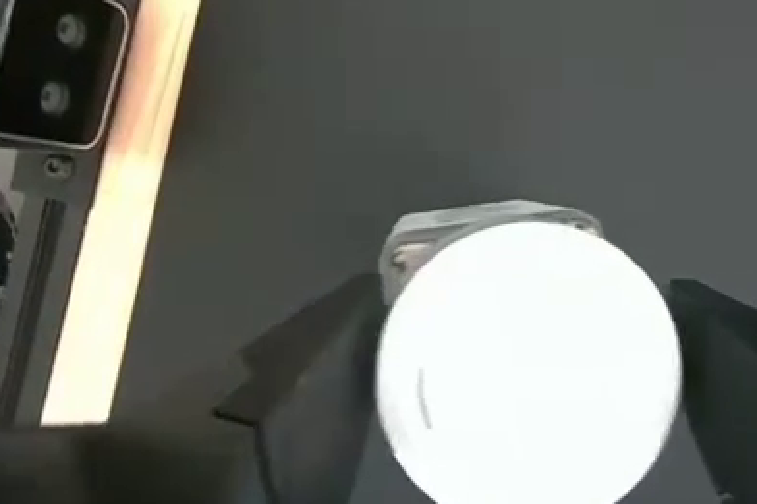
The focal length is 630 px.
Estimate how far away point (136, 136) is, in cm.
18.9
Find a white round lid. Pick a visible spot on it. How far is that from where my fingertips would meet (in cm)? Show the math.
Where the fingertips would meet: pixel (534, 298), depth ≈ 10.9 cm
White round lid: pixel (528, 373), depth ≈ 8.7 cm
Ahead = object depth - fingertip depth = 8.7 - 10.9 = -2.2 cm
Right of the fingertips ≈ -0.3 cm
Down from the fingertips ≈ 0.7 cm
Straight-line distance = √(ahead² + right² + down²) = √((-2.2)² + (-0.3)² + 0.7²) = 2.3 cm
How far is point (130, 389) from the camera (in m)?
0.191
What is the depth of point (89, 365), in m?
0.190
